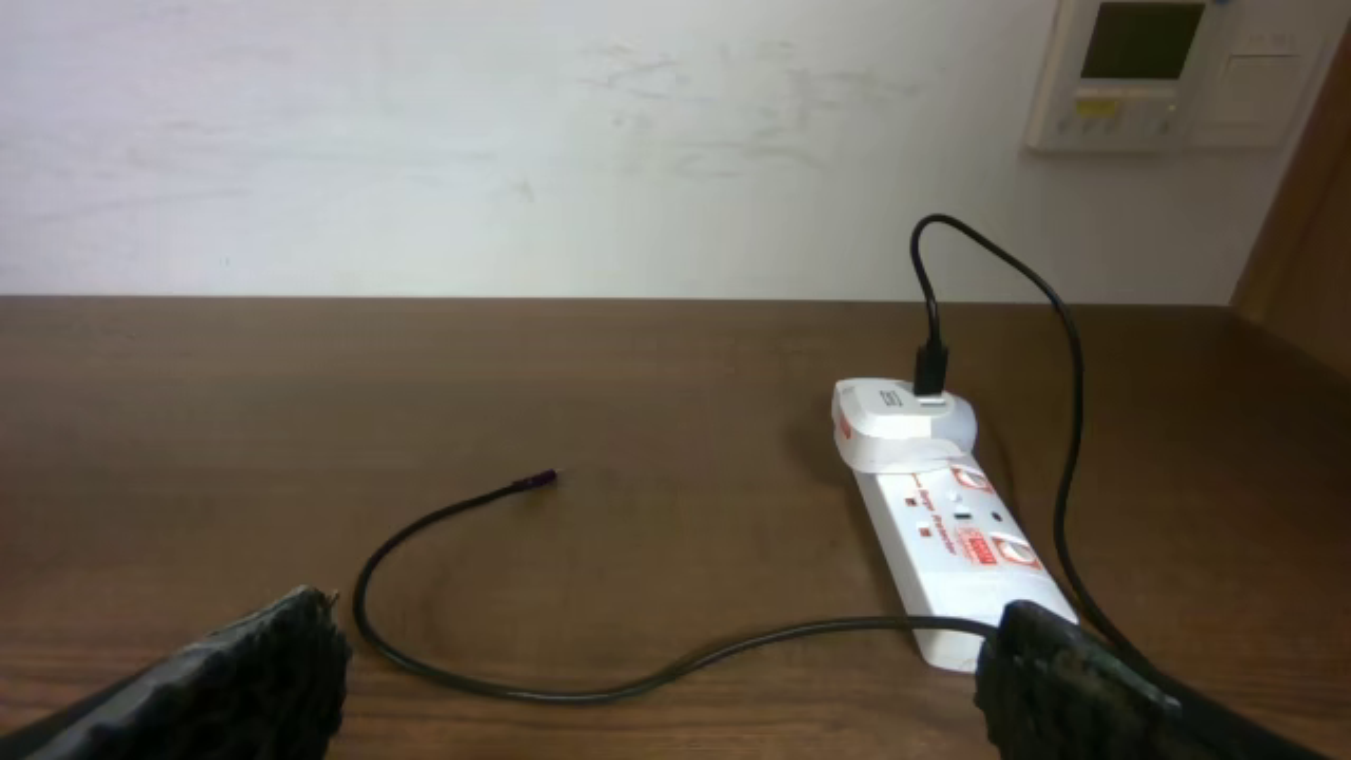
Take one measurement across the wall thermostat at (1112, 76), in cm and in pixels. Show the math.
Real span ≈ 13.5 cm
Edge pixels: (1043, 76), (1206, 76)
Span in pixels = 1206 - 1043 = 163 px
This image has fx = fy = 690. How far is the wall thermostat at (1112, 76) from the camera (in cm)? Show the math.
Depth = focal length · real span / span in pixels = 690 · 13.5 / 163 = 57.1 cm
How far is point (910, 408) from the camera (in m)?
0.364
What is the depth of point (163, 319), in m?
0.572
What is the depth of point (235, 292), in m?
0.617
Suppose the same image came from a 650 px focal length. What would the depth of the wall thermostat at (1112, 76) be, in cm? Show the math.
Depth = focal length · real span / span in pixels = 650 · 13.5 / 163 = 53.8 cm
